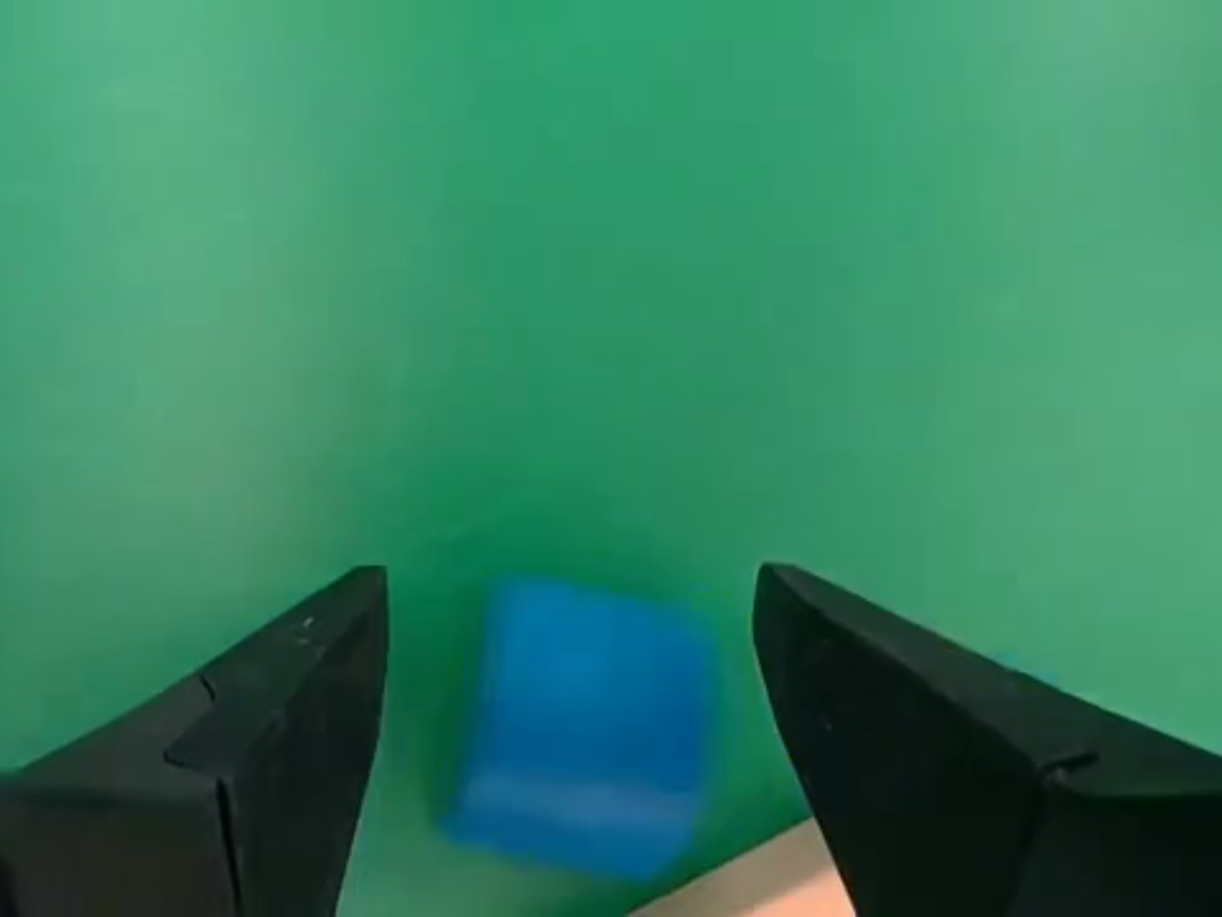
**Teleop here, how wide is the blue block @ (589, 727) so I can set the jaws in inches? Digits only.**
1.4

**Compute the depth of the blue block @ (589, 727) in camera coordinates. (Unit: inches) Digits only.**
4.7

